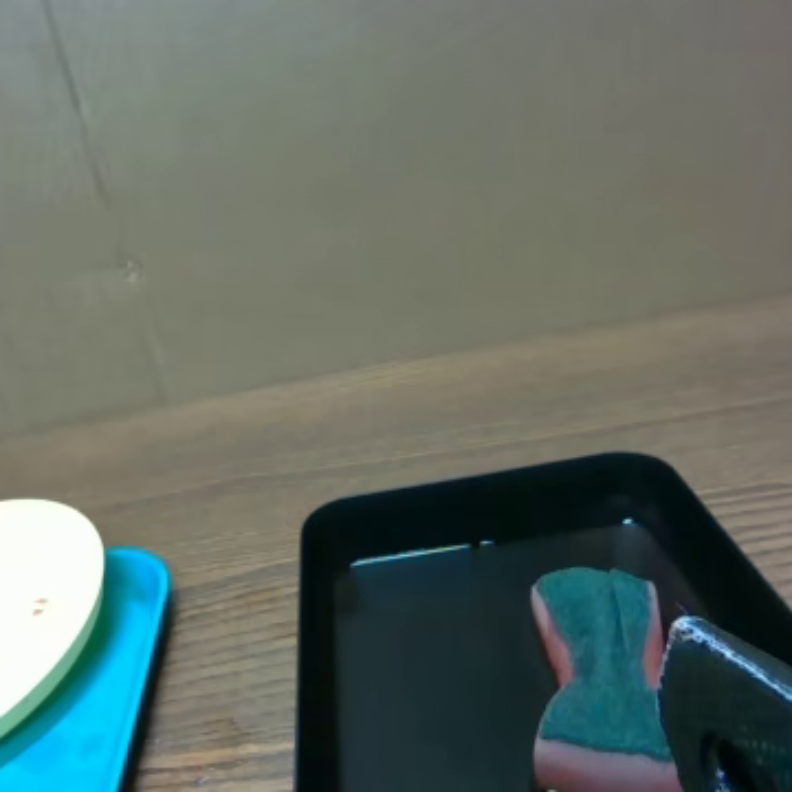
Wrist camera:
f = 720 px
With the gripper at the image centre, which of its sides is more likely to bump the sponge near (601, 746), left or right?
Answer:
Right
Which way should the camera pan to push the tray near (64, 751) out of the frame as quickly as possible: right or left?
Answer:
Right
